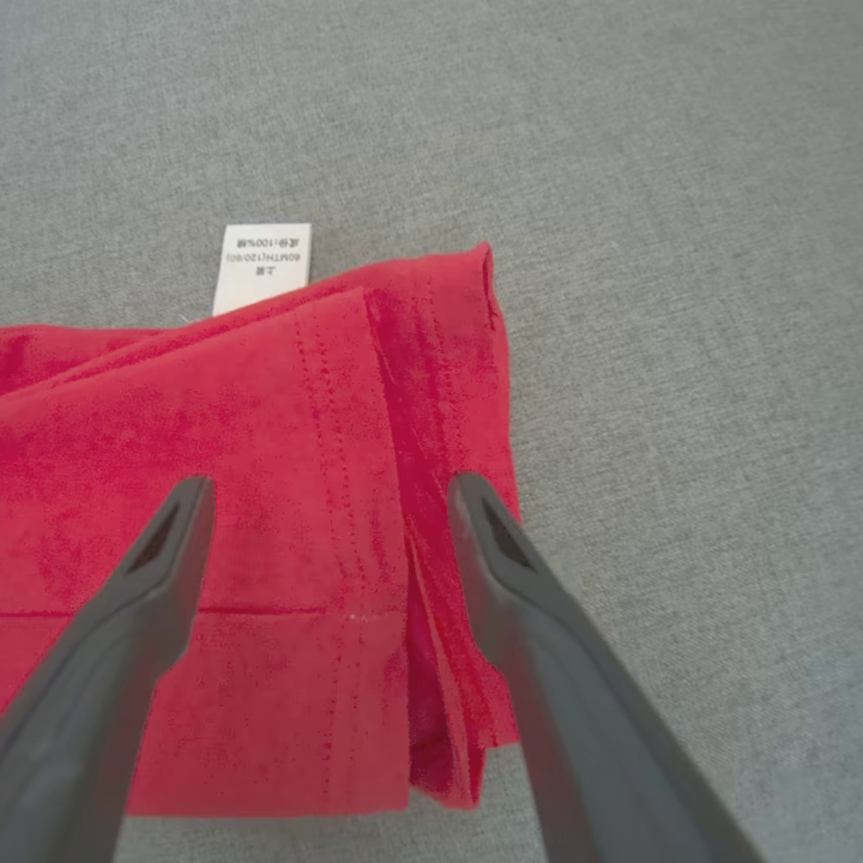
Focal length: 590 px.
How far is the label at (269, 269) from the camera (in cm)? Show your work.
Real span ≈ 2.6 cm
Opposite edges: (219, 269), (309, 269)
Span in the image = 309 - 219 = 90 px
Depth = focal length · real span / span in the image = 590 · 2.6 / 90 = 17.0 cm
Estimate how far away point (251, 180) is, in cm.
18.5
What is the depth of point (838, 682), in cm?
14.0
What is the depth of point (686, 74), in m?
0.188
